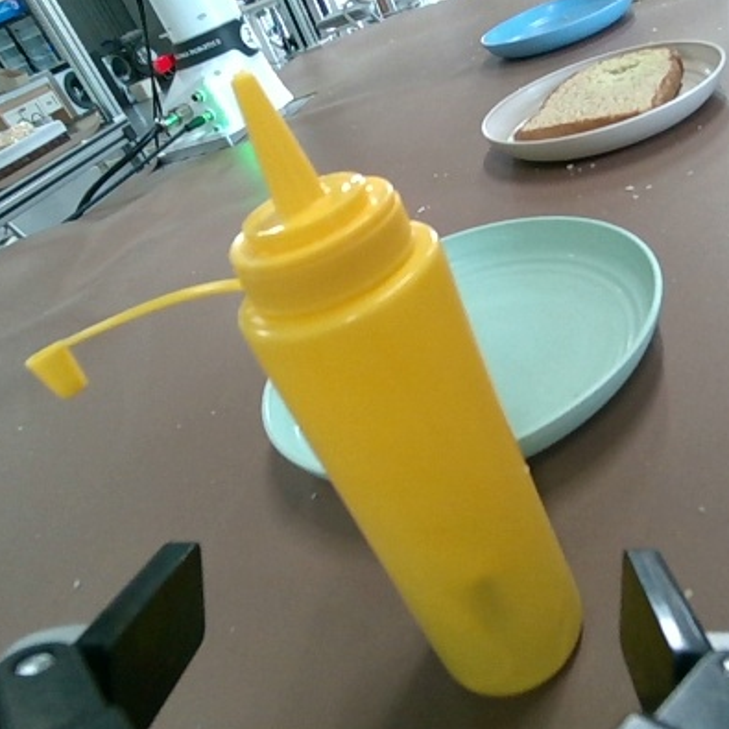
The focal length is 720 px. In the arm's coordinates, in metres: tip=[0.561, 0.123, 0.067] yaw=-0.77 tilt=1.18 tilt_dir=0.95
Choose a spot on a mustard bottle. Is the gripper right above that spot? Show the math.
Mustard bottle: pixel (353, 314)
Where the gripper would land: (518, 725)
Offset right in the image ≈ 0.011 m (as if seen from straight overhead; perspective puts the point's pixel left of the landing spot)
Offset up in the image ≈ 0.008 m
Image right, in the arm's axes = (cos(yaw), sin(yaw)) = (cos(-0.77), sin(-0.77)) = (0.718, -0.696)
Image up, in the arm's axes = (-sin(yaw), cos(yaw)) = (0.696, 0.718)
Move = offset right × image right + offset up × image up = 0.011 × (0.718, -0.696) + 0.008 × (0.696, 0.718) = (0.013, -0.002) m
New position = tip + move = (0.561, 0.123) + (0.013, -0.002) = (0.574, 0.121) m
Length of the move = √(0.013² + (-0.002)²) = 0.013 m
Lined up (within 0.02 m)? 0.013 < 0.02, so yes
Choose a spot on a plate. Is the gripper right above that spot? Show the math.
Plate: pixel (561, 292)
Where the gripper would land: (518, 725)
Offset right in the image ≈ 0.041 m
Offset up in the image ≈ 0.209 m
Image right, in the arm's axes = (cos(yaw), sin(yaw)) = (cos(-0.77), sin(-0.77)) = (0.718, -0.696)
Image up, in the arm's axes = (-sin(yaw), cos(yaw)) = (0.696, 0.718)
Move = offset right × image right + offset up × image up = 0.041 × (0.718, -0.696) + 0.209 × (0.696, 0.718) = (0.175, 0.122) m
New position = tip + move = (0.561, 0.123) + (0.175, 0.122) = (0.736, 0.245) m
Length of the move = √(0.175² + 0.122²) = 0.213 m
Lined up (within 0.02 m)? 0.213 ≥ 0.02, so no
